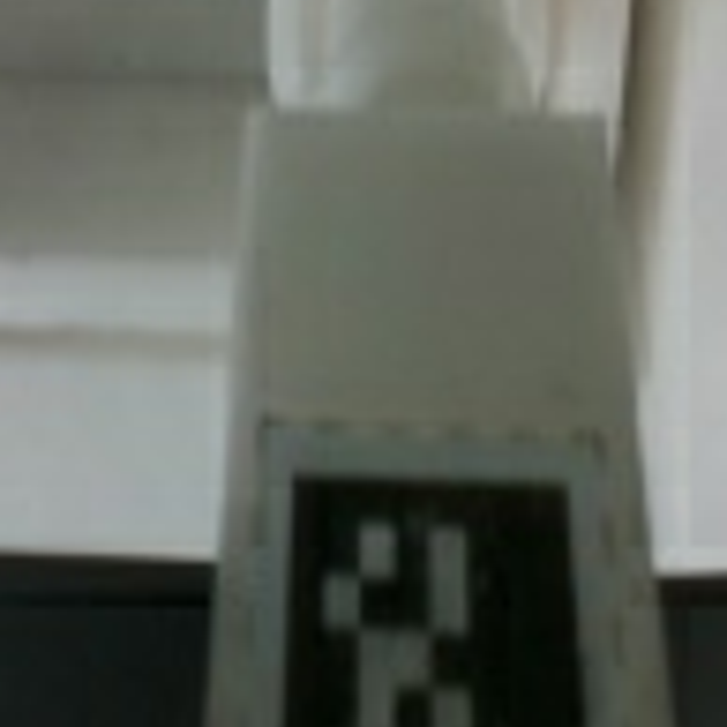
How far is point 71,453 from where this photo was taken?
163mm

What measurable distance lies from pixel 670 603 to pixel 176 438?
0.314 feet

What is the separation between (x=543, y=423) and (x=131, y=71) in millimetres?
100

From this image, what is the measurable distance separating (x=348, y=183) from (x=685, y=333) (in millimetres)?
76

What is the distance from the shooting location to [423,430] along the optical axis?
0.087 m

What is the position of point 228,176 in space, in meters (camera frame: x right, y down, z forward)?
(-0.018, -0.014, 0.160)

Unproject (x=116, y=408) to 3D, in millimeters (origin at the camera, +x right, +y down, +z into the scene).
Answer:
(-34, 3, 160)

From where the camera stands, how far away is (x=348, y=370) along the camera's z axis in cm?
8.9

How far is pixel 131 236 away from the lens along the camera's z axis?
6.04 inches

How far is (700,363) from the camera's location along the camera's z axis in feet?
0.519

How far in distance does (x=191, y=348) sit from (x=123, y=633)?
0.066 metres

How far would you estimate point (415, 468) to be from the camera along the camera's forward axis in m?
0.086

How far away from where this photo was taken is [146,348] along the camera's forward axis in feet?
0.516

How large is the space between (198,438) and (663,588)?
0.090 m

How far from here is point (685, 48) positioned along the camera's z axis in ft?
0.472

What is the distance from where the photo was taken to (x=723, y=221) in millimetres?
151

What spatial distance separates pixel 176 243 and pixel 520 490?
3.05 inches

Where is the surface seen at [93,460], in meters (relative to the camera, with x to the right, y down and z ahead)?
(-0.037, 0.008, 0.163)
